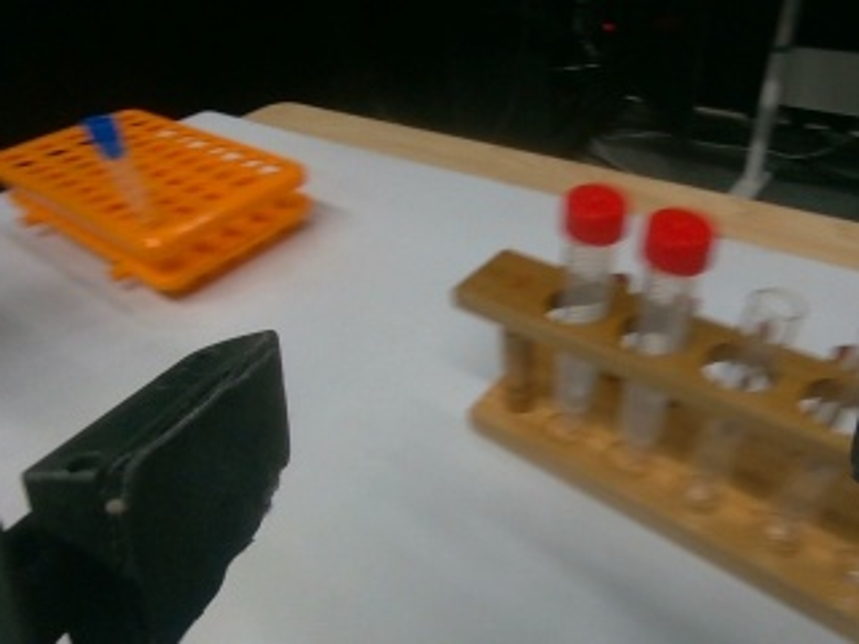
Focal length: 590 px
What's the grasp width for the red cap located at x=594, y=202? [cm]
1.7
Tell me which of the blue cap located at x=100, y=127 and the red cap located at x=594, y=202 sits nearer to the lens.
red cap
